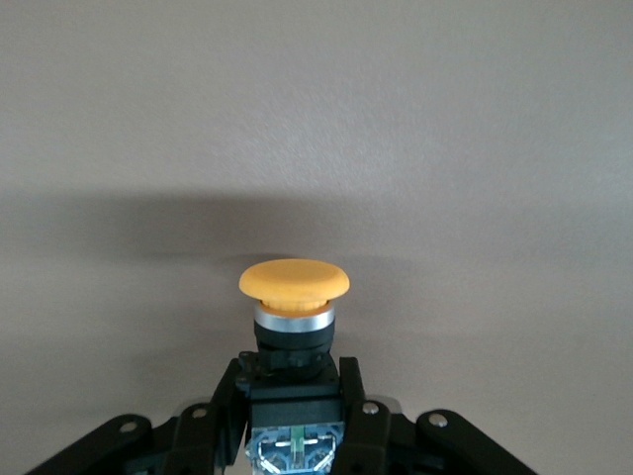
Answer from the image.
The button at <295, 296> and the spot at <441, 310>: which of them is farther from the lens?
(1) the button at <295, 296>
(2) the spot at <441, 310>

(2)

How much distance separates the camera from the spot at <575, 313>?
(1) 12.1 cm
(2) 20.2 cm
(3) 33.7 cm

(2)

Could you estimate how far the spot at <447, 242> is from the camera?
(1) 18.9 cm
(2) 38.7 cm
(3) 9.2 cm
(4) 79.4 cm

(1)

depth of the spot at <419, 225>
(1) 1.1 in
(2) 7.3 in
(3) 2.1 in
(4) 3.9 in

(2)

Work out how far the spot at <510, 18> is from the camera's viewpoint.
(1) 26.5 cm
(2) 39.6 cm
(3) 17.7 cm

(3)

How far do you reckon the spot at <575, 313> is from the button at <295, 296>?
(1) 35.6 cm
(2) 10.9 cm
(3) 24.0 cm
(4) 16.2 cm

(4)

